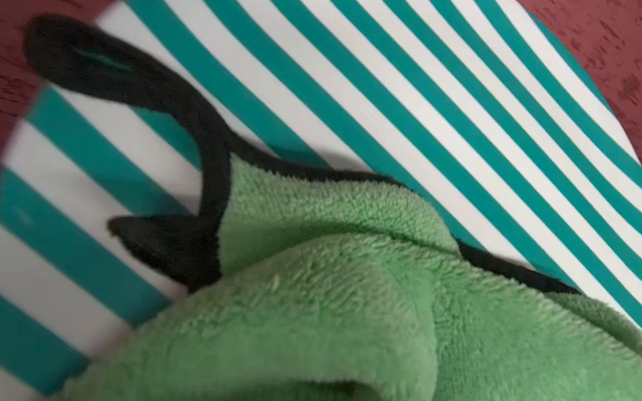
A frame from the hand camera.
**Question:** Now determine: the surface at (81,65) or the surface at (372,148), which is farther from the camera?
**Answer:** the surface at (372,148)

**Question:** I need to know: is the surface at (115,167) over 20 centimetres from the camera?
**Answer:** nope

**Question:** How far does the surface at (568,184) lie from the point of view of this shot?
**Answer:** 14.6 centimetres

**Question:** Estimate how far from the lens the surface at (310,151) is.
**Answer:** 12.5 centimetres

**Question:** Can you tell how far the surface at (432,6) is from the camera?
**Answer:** 15.6 centimetres

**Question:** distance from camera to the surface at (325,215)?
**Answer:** 10.3 centimetres

